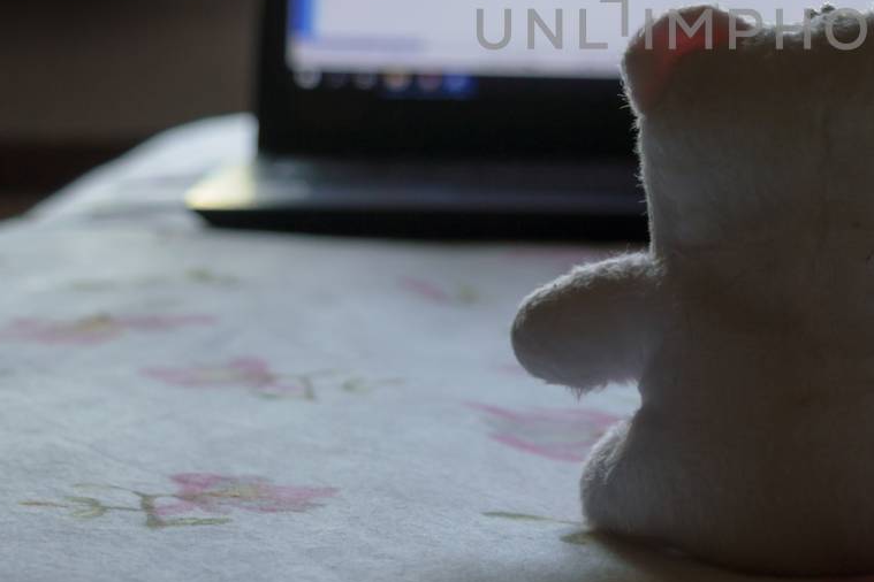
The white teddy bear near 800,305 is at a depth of 56.4 centimetres.
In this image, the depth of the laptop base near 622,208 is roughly 84.0 centimetres.
